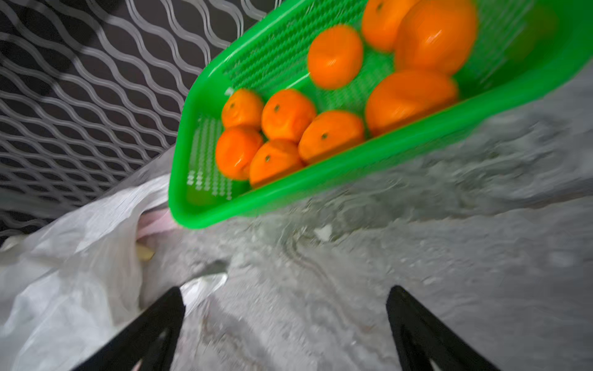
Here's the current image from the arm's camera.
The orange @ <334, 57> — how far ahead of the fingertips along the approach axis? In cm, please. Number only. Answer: 24.7
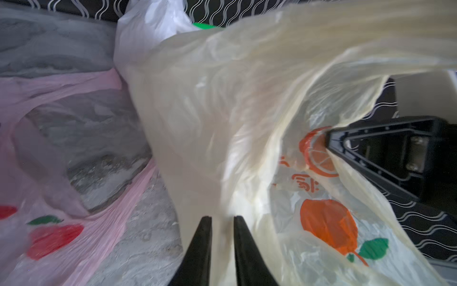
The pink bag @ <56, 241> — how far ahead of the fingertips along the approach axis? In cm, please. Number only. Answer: 6.8
